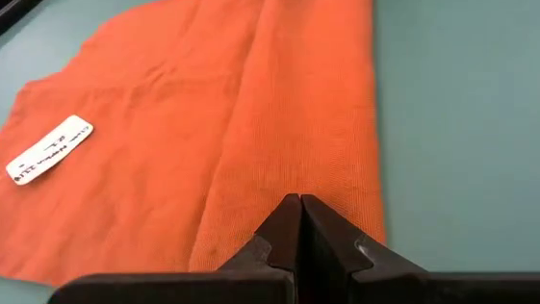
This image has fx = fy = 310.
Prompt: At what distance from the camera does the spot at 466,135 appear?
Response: The spot at 466,135 is at a depth of 0.137 metres.

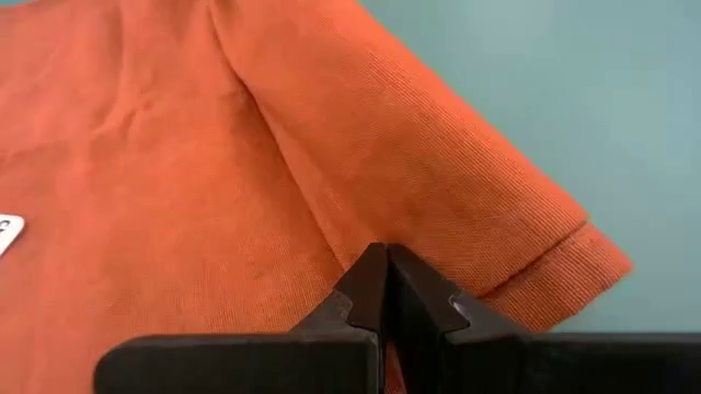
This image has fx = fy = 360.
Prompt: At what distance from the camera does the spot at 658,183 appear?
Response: The spot at 658,183 is at a depth of 0.144 metres.

